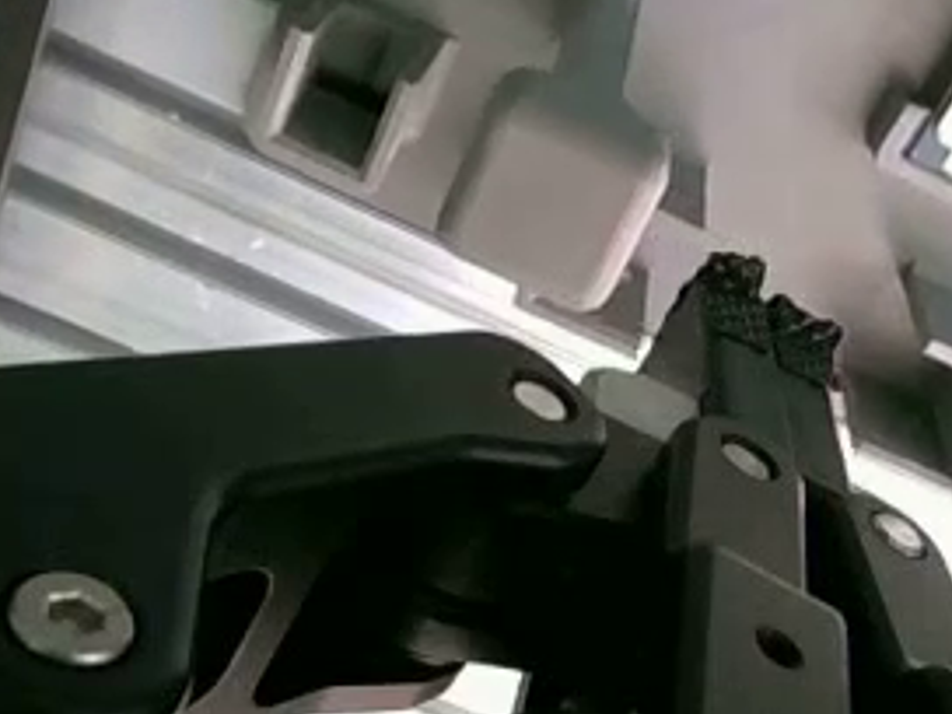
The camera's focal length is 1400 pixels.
[request] Is the grey holder block seen at column 344, row 92's width bigger than 80 mm?
[reply] No.
[request] Tell me how far into the scene the grey holder block seen at column 344, row 92 sits, measured from the camera. Reply in plain English.
[reply] Looking through the camera, the grey holder block seen at column 344, row 92 is about 333 mm away.
